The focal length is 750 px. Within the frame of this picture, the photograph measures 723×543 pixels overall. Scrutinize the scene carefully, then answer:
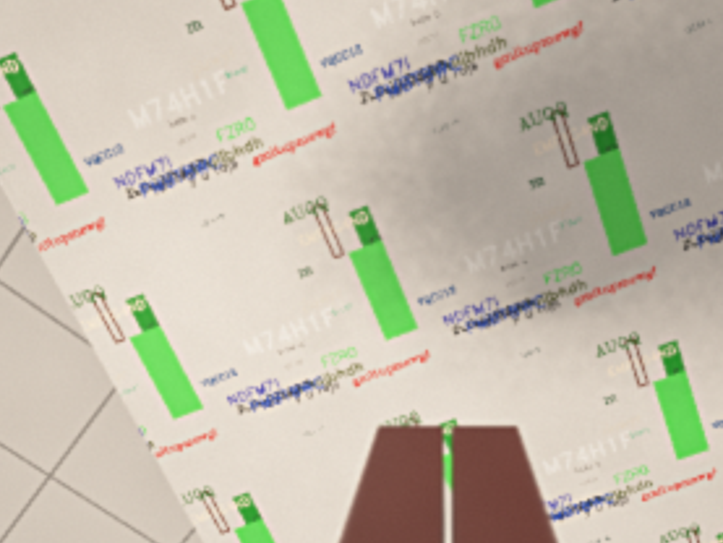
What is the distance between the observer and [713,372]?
16.1cm

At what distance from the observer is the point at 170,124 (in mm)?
157

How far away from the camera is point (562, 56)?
0.148m

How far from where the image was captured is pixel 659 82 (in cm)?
14.7

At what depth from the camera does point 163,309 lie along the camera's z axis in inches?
6.58

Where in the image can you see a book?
(445, 186)

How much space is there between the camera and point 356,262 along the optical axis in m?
0.161

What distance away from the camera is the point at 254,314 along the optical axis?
6.53 inches

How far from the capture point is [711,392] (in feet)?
0.531
